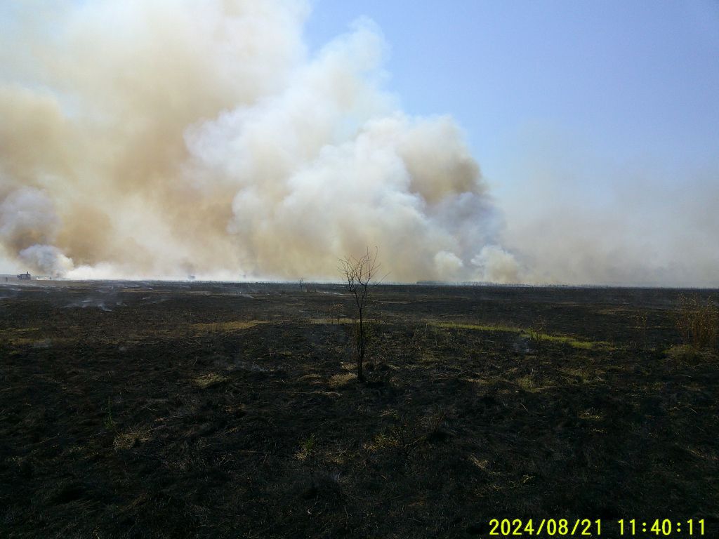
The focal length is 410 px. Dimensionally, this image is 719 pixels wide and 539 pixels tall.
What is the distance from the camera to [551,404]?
10984mm

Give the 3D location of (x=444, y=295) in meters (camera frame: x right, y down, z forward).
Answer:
(13.14, 4.06, 62.81)

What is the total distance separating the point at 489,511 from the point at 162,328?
22218 mm

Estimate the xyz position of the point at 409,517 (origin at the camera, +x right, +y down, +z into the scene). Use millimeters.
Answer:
(744, 3678, 6043)

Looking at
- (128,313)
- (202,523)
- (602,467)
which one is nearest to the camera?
(202,523)

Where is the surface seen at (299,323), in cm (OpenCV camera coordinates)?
(-400, 358, 2717)

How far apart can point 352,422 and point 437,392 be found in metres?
3.32

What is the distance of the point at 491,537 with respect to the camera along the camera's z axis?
5.67 meters

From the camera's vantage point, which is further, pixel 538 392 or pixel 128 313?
pixel 128 313

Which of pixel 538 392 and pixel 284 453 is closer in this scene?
pixel 284 453

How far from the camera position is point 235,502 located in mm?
6457

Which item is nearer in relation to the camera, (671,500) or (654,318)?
(671,500)

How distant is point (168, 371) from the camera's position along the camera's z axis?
1417 cm

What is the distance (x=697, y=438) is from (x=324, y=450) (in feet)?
26.4

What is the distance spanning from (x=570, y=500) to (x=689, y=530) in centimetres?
148

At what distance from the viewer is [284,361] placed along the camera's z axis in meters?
15.9

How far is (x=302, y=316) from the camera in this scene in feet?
103

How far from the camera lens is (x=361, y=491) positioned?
6.79 metres

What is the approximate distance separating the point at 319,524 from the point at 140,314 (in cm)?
2934

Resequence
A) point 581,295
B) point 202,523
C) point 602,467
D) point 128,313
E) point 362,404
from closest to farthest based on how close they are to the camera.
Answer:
1. point 202,523
2. point 602,467
3. point 362,404
4. point 128,313
5. point 581,295

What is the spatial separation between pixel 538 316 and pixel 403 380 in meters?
24.2

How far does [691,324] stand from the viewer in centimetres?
1775

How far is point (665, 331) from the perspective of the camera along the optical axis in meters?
24.7
